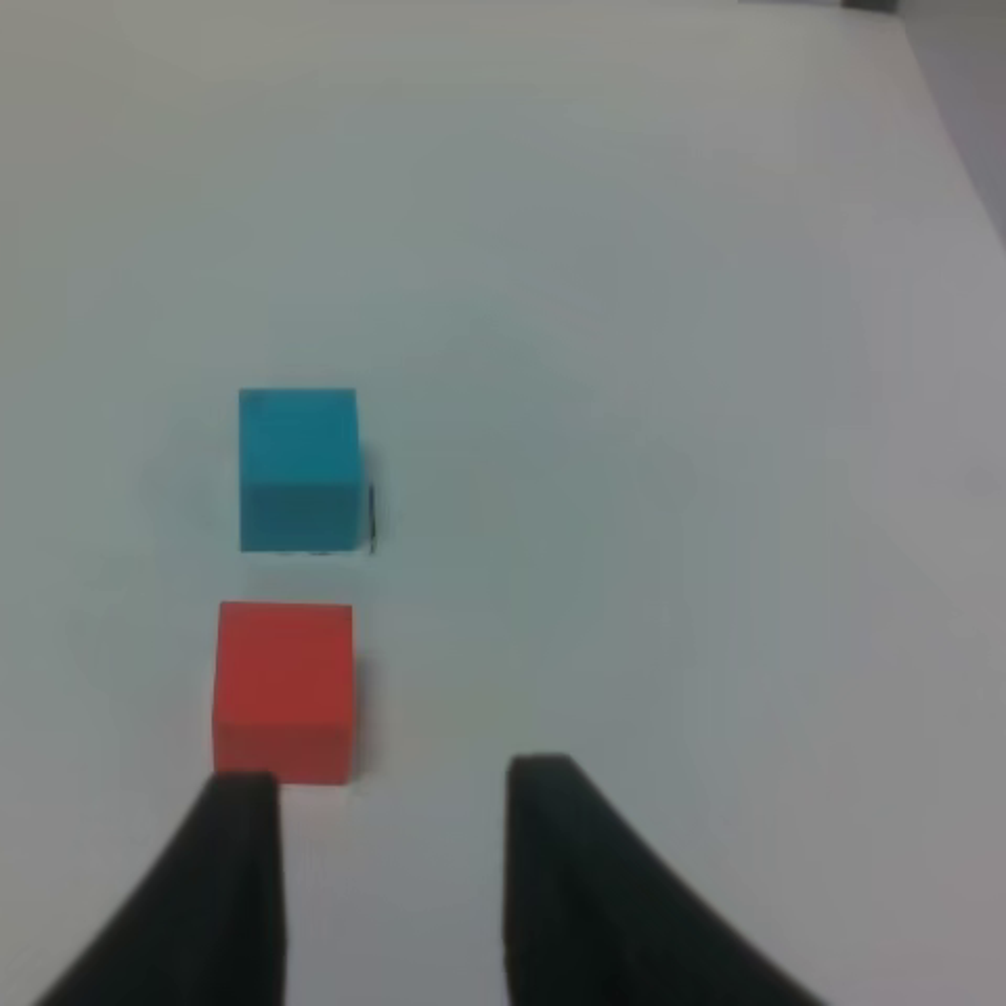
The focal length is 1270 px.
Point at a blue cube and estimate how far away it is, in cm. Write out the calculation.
Position in the image: (296, 464)
Opposite edges: (303, 388), (303, 552)
Span in pixels = 552 − 388 = 164 px
Actual span ≈ 5.6 cm
Depth = focal length × actual span / span in pixels = 1270 × 5.6 / 164 = 43.4 cm
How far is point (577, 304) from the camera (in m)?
0.528
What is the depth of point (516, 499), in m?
0.462
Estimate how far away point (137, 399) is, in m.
0.481
